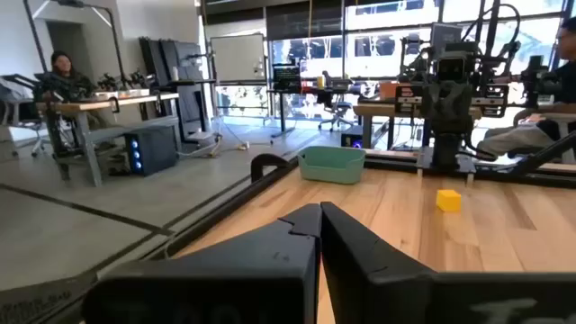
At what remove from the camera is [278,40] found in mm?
4904

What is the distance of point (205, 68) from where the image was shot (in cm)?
480.8

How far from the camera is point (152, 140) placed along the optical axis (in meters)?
3.483

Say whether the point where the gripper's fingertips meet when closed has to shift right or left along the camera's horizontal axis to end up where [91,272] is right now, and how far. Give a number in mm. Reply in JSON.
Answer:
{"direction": "left", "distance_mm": 1229}

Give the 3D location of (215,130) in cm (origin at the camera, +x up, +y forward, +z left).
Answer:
(61.5, 510.4, 131.9)

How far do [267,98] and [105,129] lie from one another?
2644 mm

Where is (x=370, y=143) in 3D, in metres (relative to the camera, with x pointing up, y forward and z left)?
(0.163, 2.200, -0.599)

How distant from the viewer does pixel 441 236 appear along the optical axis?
448 mm

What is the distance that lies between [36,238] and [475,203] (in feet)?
9.279

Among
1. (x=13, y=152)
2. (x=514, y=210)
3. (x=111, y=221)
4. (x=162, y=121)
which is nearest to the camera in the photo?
(x=514, y=210)

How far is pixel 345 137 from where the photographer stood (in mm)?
2828

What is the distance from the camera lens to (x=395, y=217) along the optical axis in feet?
1.682

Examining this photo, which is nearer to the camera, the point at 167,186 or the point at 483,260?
the point at 483,260

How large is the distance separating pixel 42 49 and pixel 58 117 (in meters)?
1.087

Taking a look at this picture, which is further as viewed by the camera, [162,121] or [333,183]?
[162,121]

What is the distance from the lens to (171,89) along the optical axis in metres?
4.188

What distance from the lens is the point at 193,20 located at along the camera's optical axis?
5.058 metres

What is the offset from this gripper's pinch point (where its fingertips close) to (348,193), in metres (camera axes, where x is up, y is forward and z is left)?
(-0.041, 0.505, -0.112)

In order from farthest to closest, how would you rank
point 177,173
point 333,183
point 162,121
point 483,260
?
point 162,121 > point 177,173 > point 333,183 > point 483,260

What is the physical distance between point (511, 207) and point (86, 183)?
387.9cm

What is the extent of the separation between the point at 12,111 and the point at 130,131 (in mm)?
2046

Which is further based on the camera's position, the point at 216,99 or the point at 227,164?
the point at 216,99

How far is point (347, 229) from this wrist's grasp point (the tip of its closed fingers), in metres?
0.030

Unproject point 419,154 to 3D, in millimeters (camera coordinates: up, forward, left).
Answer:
(29, 781, -346)

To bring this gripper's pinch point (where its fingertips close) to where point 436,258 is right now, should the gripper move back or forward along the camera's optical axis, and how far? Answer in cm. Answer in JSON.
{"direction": "forward", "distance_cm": 28.6}

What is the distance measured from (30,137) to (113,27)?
6.717 ft

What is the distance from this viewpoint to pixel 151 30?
448.1 cm
